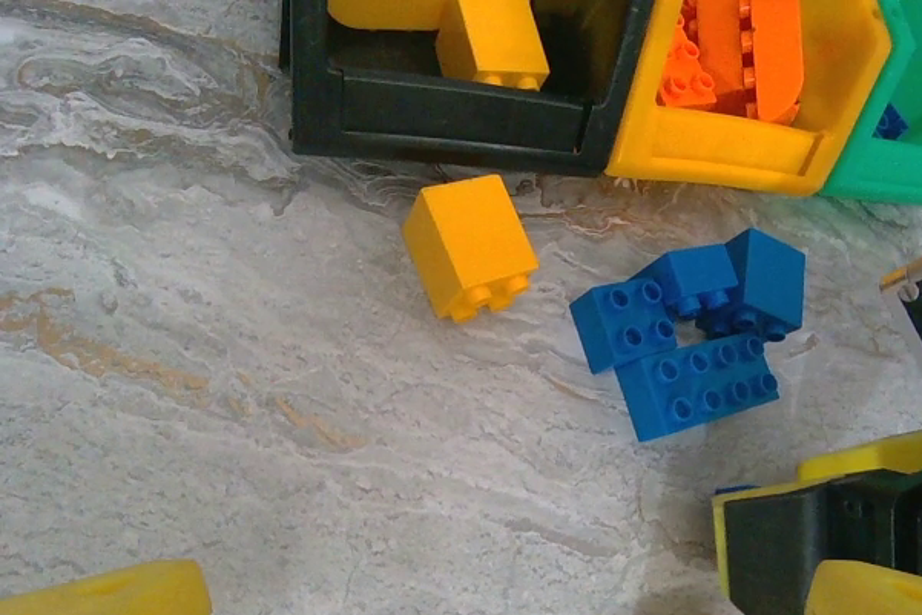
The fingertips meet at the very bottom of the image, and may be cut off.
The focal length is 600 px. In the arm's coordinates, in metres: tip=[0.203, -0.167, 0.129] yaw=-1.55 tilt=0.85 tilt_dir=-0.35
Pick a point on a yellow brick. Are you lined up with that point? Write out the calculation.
Yellow brick: pixel (471, 253)
Spot straight below the gripper: (370, 584)
Offset right in the picture ≈ 0.020 m
Offset up in the picture ≈ 0.108 m
Picture right, in the arm's axes = (cos(yaw), sin(yaw)) = (cos(-1.55), sin(-1.55)) = (0.021, -1.000)
Picture up, in the arm's axes = (-sin(yaw), cos(yaw)) = (1.000, 0.021)
Move = offset right · picture right + offset up · picture up = 0.020 · (0.021, -1.000) + 0.108 · (1.000, 0.021) = (0.108, -0.018) m
Target = tip + move = (0.203, -0.167) + (0.108, -0.018) = (0.311, -0.185) m
Distance to move = √(0.108² + (-0.018)²) = 0.109 m
Lined up (within 0.02 m)? 0.109 ≥ 0.02, so no
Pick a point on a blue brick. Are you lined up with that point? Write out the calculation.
Blue brick: pixel (680, 390)
Spot straight below the gripper: (370, 584)
Offset right in the picture ≈ 0.113 m
Offset up in the picture ≈ 0.073 m
Picture right, in the arm's axes = (cos(yaw), sin(yaw)) = (cos(-1.55), sin(-1.55)) = (0.021, -1.000)
Picture up, in the arm's axes = (-sin(yaw), cos(yaw)) = (1.000, 0.021)
Move = offset right · picture right + offset up · picture up = 0.113 · (0.021, -1.000) + 0.073 · (1.000, 0.021) = (0.075, -0.111) m
Target = tip + move = (0.203, -0.167) + (0.075, -0.111) = (0.278, -0.278) m
Distance to move = √(0.075² + (-0.111)²) = 0.134 m
Lined up (within 0.02 m)? 0.134 ≥ 0.02, so no
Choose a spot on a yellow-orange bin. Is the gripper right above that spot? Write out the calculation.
Yellow-orange bin: pixel (669, 144)
Spot straight below the gripper: (370, 584)
Offset right in the picture ≈ 0.101 m
Offset up in the picture ≈ 0.169 m
Picture right, in the arm's axes = (cos(yaw), sin(yaw)) = (cos(-1.55), sin(-1.55)) = (0.021, -1.000)
Picture up, in the arm's axes = (-sin(yaw), cos(yaw)) = (1.000, 0.021)
Move = offset right · picture right + offset up · picture up = 0.101 · (0.021, -1.000) + 0.169 · (1.000, 0.021) = (0.171, -0.097) m
Target = tip + move = (0.203, -0.167) + (0.171, -0.097) = (0.374, -0.264) m
Distance to move = √(0.171² + (-0.097)²) = 0.197 m
Lined up (within 0.02 m)? 0.197 ≥ 0.02, so no
